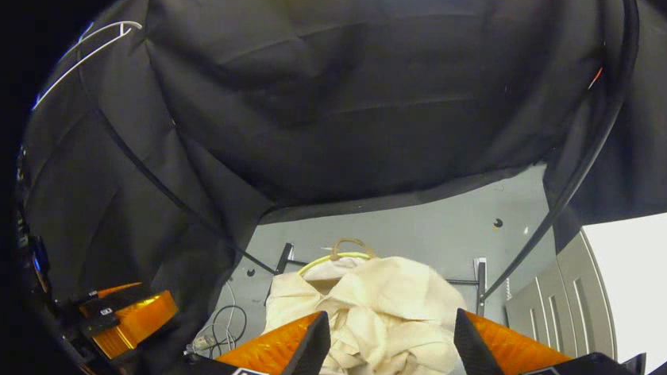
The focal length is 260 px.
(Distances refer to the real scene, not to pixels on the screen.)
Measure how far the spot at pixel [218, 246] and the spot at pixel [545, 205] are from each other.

approx 174.0 cm

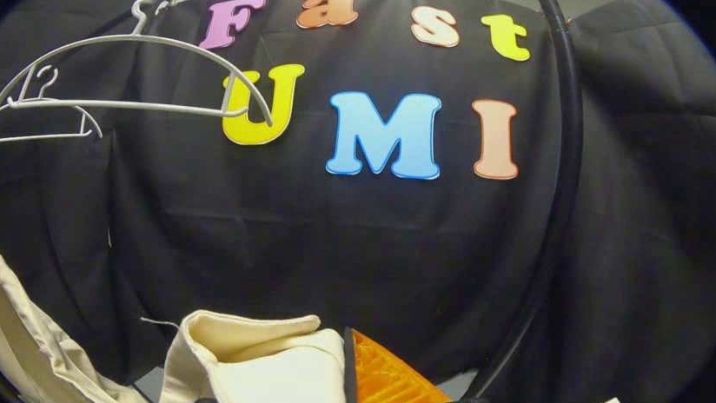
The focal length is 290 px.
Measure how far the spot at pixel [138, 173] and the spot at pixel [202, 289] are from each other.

approx 52.6 cm

